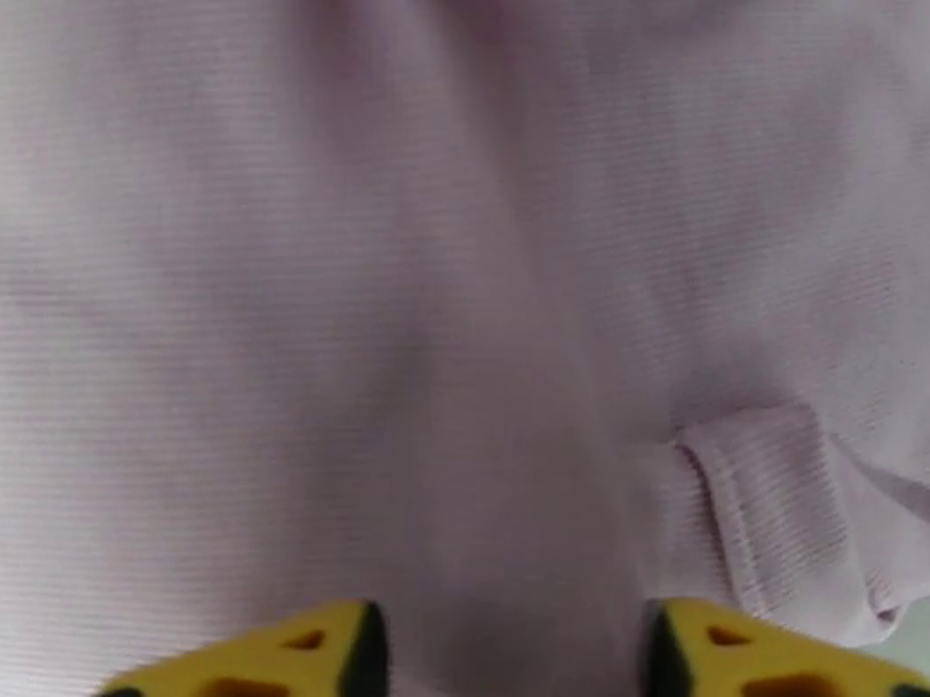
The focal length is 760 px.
Quick one: is the flat cloth located at column 355, row 157 leftward of the tool tip?
(A) Yes (B) No
Answer: A
To point my fingers straight at the flat cloth located at column 355, row 157, up or down in my image?
(A) down (B) up
Answer: B
Moving forward 3.4 cm along where it's aimed, does the hand stay short of the flat cloth located at column 355, row 157?
(A) No (B) Yes
Answer: B
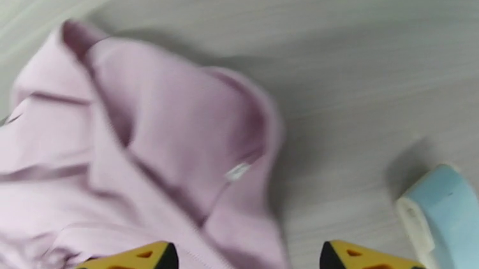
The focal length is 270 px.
Quick one: is the cloth located at column 147, row 137 leftward of the tool tip?
(A) No (B) Yes
Answer: B
Moving forward 10 cm along where it's aimed, does the hand stay short of the small white tag located at column 238, row 173?
(A) No (B) Yes
Answer: A
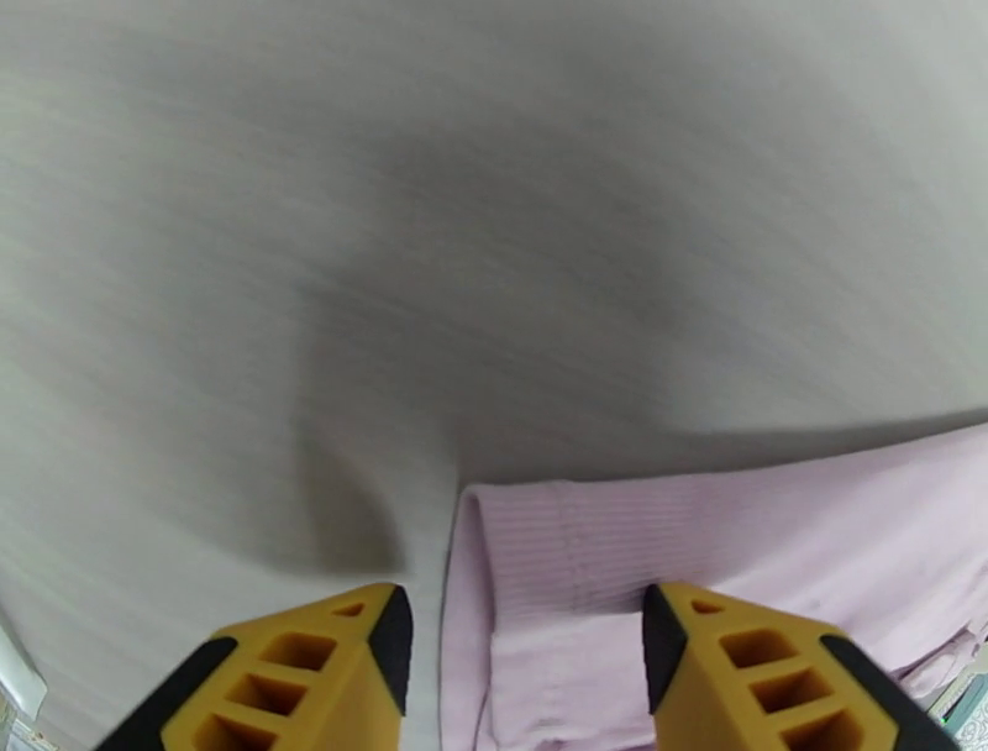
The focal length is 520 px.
Quick one: is the shirt located at column 741, row 532 leftward of the tool tip?
(A) Yes (B) No
Answer: B
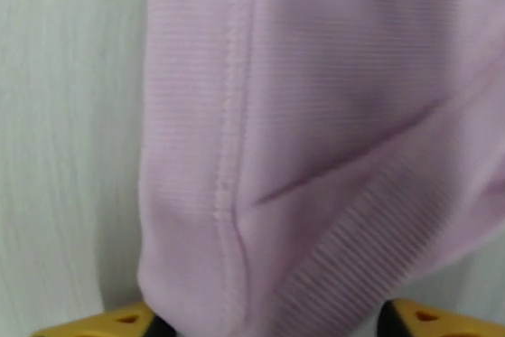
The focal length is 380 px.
Quick one: is the shirt located at column 349, row 107 leftward of the tool tip?
(A) Yes (B) No
Answer: B
